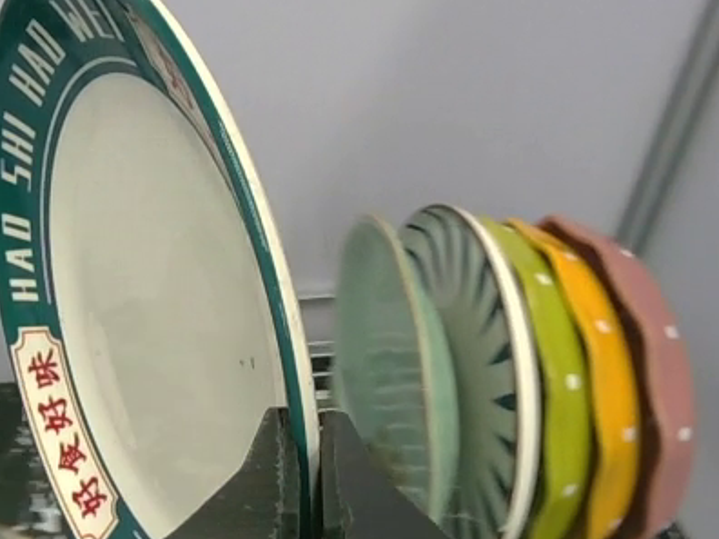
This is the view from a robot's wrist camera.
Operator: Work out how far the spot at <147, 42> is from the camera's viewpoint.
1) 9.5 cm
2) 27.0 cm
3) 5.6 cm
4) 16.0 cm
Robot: 4
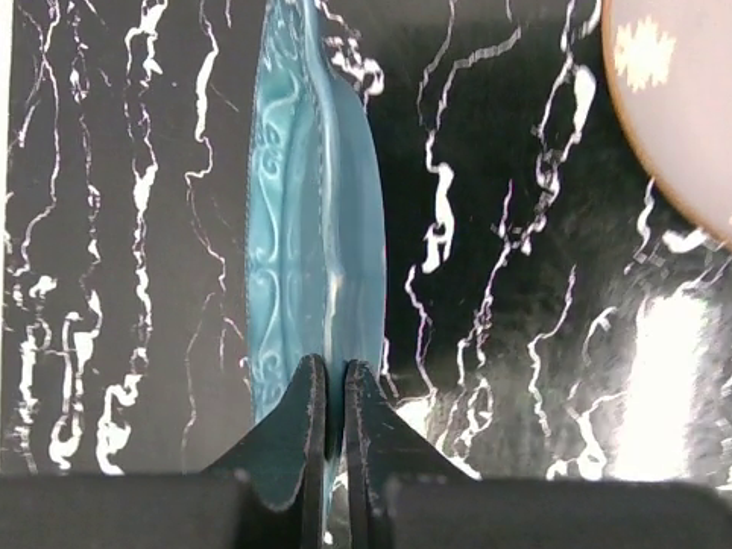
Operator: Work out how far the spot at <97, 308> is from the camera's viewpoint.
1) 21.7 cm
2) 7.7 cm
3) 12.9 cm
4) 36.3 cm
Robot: 4
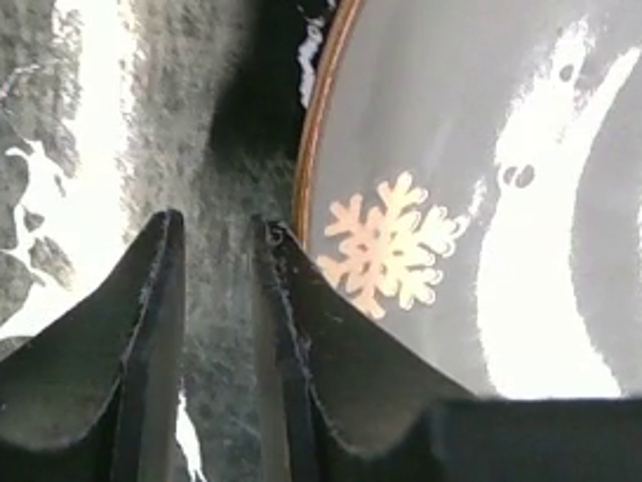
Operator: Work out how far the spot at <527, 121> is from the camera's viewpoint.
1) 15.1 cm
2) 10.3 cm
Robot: 1
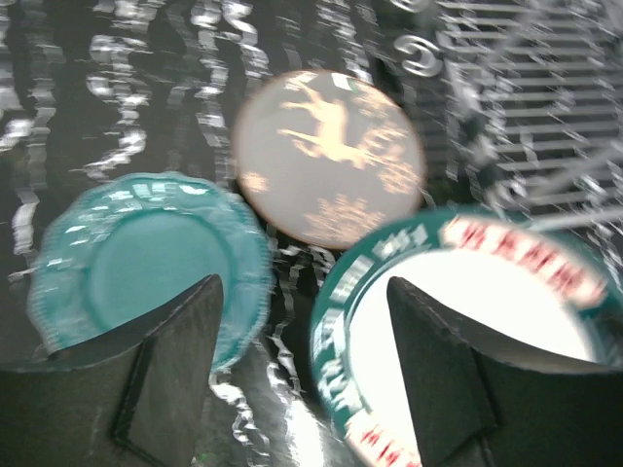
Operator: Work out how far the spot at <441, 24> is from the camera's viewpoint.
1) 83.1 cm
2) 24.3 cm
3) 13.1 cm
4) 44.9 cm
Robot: 4
